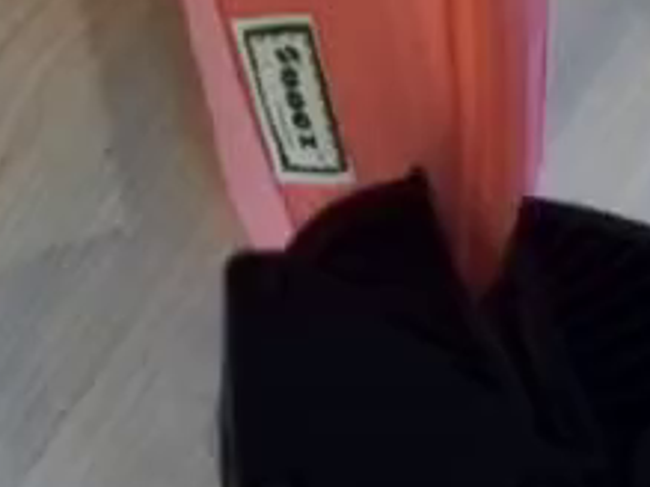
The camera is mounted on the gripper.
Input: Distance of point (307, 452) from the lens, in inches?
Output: 4.5 in.
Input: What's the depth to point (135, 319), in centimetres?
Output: 26.1 cm.
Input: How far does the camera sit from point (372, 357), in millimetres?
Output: 127 mm.
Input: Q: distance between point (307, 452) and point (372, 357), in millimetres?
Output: 17 mm.
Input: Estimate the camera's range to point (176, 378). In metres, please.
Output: 0.269 m.
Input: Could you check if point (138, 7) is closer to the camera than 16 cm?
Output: No.
